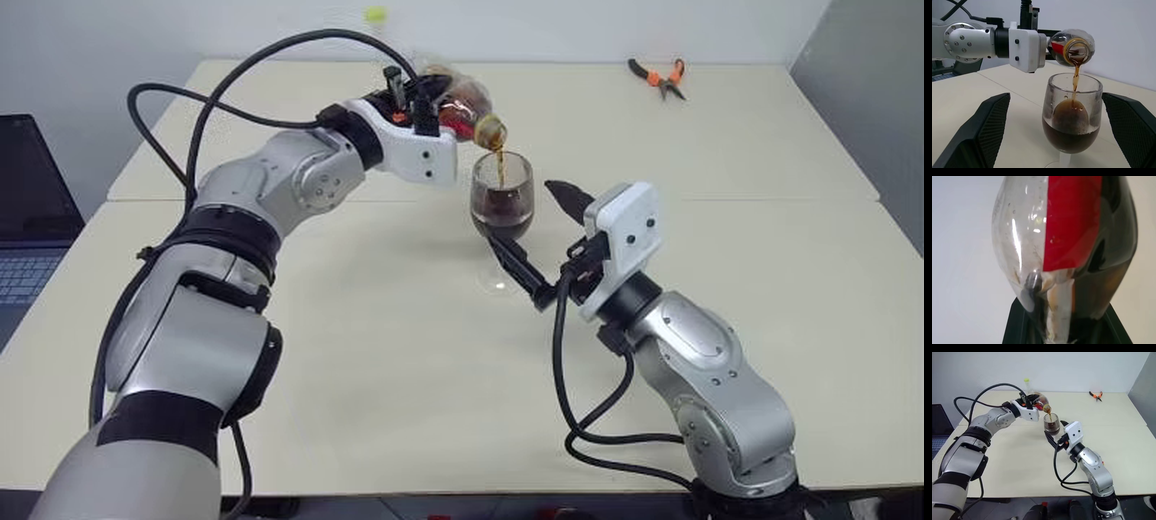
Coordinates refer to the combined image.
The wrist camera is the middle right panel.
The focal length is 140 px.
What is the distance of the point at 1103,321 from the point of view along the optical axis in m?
0.07

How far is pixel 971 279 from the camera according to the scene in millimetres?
313

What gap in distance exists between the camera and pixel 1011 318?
65 millimetres

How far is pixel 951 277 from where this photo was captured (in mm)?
315

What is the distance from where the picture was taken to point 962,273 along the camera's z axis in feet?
1.03

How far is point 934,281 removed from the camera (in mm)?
316

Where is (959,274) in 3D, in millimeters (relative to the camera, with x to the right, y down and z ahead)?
(-194, 31, 315)

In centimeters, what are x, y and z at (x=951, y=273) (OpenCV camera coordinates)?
(-21.3, 2.9, 31.5)

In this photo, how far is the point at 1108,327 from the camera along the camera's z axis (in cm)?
6.5

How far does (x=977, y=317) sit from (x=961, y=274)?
0.10 m

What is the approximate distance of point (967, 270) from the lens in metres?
0.31
